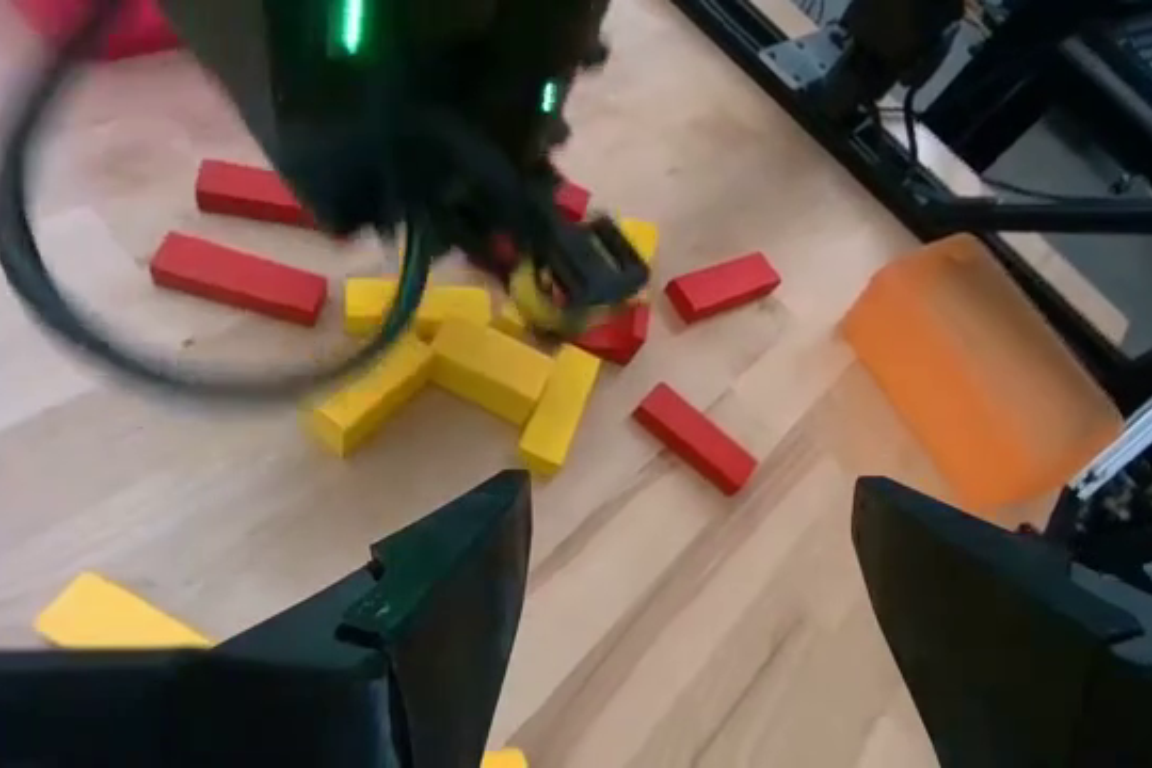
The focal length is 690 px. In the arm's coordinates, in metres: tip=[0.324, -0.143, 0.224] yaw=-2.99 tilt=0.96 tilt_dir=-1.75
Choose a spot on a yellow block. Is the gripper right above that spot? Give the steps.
Yellow block: pixel (97, 617)
Where the gripper would land: (418, 691)
Offset right in the image ≈ -0.122 m
Offset up in the image ≈ 0.018 m
Image right, in the arm's axes = (cos(yaw), sin(yaw)) = (cos(-2.99), sin(-2.99)) = (-0.989, -0.151)
Image up, in the arm's axes = (-sin(yaw), cos(yaw)) = (0.151, -0.989)
Move = offset right × image right + offset up × image up = -0.122 × (-0.989, -0.151) + 0.018 × (0.151, -0.989) = (0.123, 0.001) m
Goal = tip + move = (0.324, -0.143) + (0.123, 0.001) = (0.447, -0.142) m
Length of the move = √(0.123² + 0.001²) = 0.123 m
Lined up (within 0.02 m)? 0.123 ≥ 0.02, so no
